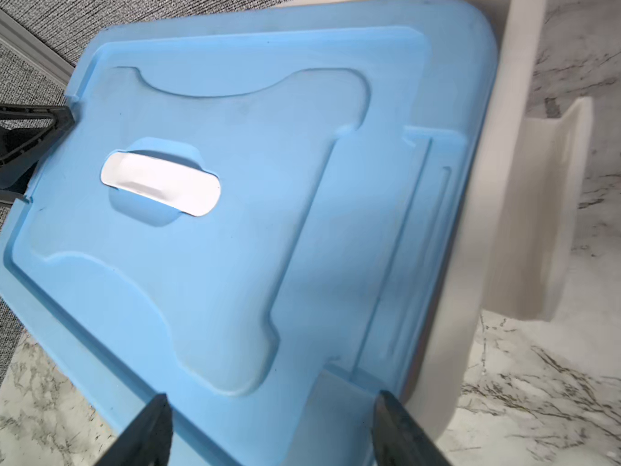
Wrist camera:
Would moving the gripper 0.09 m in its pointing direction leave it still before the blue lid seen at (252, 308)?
no
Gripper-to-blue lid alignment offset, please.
0.004 m to the left, then 0.001 m up
